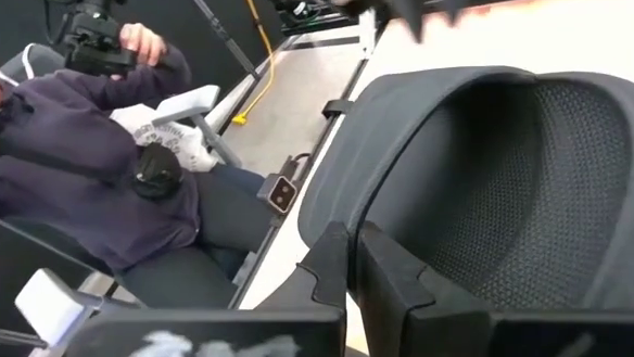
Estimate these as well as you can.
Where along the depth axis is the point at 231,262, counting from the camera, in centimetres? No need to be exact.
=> 90 centimetres.
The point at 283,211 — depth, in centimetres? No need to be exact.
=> 51 centimetres.
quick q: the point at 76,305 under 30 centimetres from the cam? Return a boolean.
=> False
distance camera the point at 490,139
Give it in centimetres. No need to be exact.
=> 13 centimetres.
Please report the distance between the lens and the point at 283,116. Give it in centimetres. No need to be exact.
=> 218 centimetres.
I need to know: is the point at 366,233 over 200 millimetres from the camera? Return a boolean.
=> False
